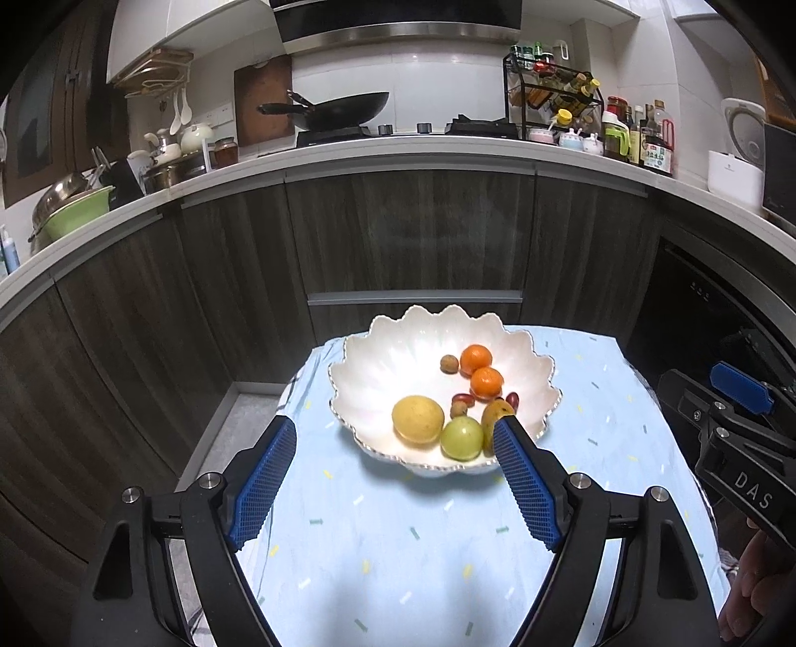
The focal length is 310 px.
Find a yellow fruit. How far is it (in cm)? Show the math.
Position in the image: (418, 418)
Opposite edges: (392, 415), (443, 423)
Apparent span = √((443 - 392)² + (423 - 415)²) = 52 px
Physical span ≈ 5.7 cm
Distance = focal length · physical span / apparent span = 310 · 5.7 / 52 = 34.0 cm
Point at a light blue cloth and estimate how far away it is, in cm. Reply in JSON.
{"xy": [366, 553], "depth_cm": 24.1}
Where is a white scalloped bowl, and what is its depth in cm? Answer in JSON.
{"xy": [393, 362], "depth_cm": 44.8}
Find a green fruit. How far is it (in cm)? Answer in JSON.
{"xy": [462, 434], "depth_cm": 30.5}
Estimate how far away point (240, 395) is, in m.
1.08
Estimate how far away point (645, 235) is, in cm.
59.8
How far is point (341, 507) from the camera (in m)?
0.28
